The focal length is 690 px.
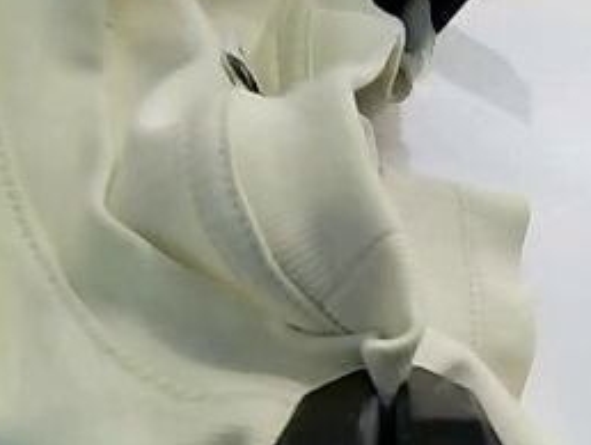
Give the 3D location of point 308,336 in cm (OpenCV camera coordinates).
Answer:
(0.2, 1.8, 10.9)

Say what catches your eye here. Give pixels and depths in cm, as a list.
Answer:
- ribbed collar [271, 200]: 10.6 cm

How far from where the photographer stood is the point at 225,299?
11.3 cm

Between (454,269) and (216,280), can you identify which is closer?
(216,280)

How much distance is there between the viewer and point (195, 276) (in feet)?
0.374

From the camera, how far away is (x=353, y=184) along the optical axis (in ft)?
0.344

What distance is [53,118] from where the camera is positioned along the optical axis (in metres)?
0.121

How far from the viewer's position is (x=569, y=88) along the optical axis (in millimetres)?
232

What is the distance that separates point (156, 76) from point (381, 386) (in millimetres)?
69

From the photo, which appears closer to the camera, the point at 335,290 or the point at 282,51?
the point at 335,290

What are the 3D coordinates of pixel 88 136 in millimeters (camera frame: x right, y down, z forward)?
(-33, -13, 122)

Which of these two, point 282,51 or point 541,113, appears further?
point 541,113

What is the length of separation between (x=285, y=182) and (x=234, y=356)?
0.095ft

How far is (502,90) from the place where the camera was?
0.216 meters

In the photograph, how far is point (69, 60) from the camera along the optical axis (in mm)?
125

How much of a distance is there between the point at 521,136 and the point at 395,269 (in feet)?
0.417

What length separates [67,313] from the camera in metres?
0.113

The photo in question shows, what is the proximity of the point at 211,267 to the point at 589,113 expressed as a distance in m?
0.169
